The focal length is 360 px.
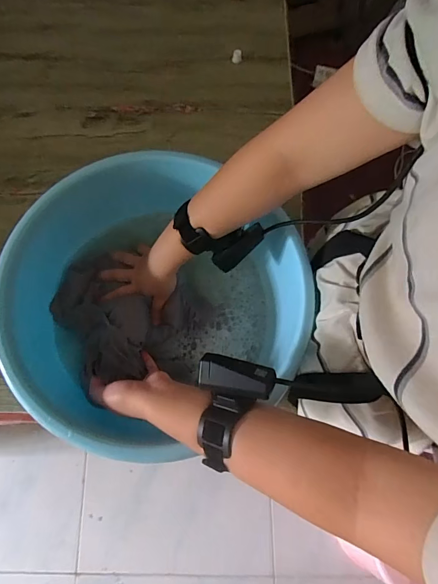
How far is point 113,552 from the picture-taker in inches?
46.56

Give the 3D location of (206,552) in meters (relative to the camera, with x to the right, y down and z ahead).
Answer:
(-0.052, 0.858, 1.204)

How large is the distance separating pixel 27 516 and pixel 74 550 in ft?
0.64

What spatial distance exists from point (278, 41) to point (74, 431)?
3.046ft

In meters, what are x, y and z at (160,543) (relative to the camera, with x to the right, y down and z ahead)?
(-0.203, 0.836, 1.205)

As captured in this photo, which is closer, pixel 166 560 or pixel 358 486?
pixel 358 486

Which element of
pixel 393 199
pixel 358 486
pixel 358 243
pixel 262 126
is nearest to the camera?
pixel 358 486

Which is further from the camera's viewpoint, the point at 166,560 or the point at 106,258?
the point at 166,560

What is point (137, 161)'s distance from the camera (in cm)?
48.4

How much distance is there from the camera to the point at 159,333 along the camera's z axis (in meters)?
0.54

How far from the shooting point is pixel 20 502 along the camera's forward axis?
47.34 inches

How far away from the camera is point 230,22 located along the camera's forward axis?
0.85 metres

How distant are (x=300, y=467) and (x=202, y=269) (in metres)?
0.35

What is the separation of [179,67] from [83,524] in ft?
4.57

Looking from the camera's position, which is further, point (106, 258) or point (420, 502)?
point (106, 258)

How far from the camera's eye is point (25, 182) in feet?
2.10

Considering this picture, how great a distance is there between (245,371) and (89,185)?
32.8 centimetres

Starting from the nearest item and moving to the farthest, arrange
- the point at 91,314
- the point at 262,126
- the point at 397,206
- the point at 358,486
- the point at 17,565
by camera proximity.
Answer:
1. the point at 358,486
2. the point at 397,206
3. the point at 91,314
4. the point at 262,126
5. the point at 17,565

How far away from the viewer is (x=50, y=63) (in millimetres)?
739

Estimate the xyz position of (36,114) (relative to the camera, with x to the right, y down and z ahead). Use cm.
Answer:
(-36.9, -35.6, 69.6)

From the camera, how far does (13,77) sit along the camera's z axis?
2.381ft

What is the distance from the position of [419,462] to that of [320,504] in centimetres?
7.8

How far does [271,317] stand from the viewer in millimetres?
533
